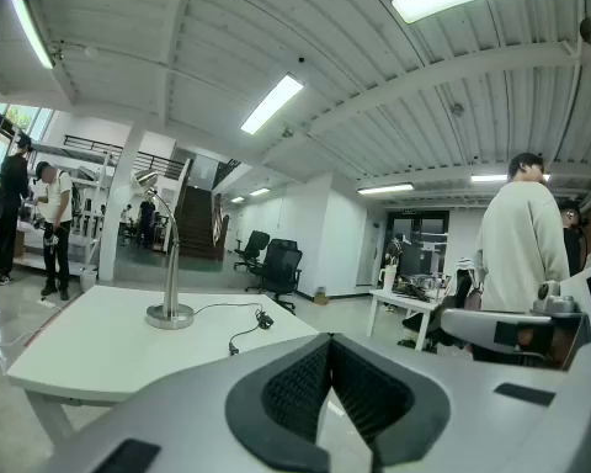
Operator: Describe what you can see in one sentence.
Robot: A white table with a silver desk lamp and a black cable stands in front of my gripper, in a large workspace with several people, black office chairs, a staircase and bright ceiling lights.
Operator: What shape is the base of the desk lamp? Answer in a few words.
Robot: Round and flat
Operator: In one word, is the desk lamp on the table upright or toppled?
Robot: Upright
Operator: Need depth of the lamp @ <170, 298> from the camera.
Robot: Approx. 1.6 feet
